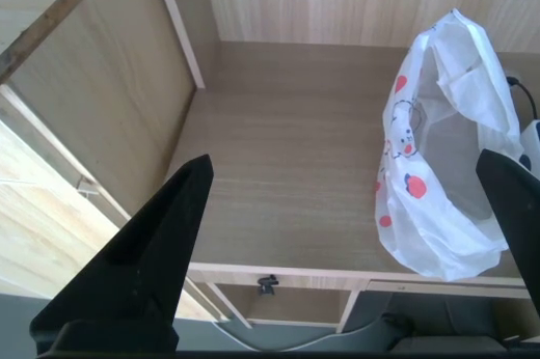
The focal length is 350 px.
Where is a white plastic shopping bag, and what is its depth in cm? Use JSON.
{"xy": [449, 114], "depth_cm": 57.7}
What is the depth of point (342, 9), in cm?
64.4
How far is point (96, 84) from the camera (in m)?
0.392
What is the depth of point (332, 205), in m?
0.506
